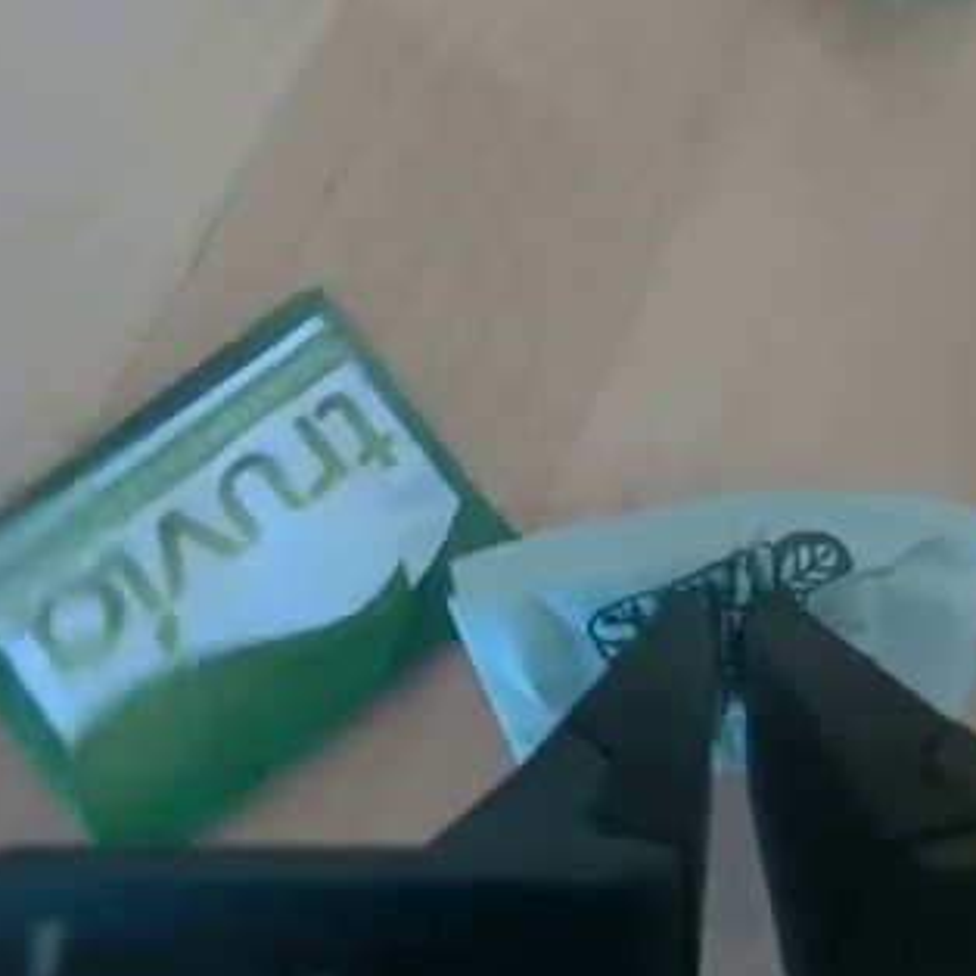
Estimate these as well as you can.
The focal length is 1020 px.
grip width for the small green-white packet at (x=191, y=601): 5.2 centimetres
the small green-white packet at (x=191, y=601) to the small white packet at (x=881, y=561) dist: 7.3 centimetres
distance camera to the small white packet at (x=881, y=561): 11.1 centimetres
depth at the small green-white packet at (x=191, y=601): 10.4 centimetres
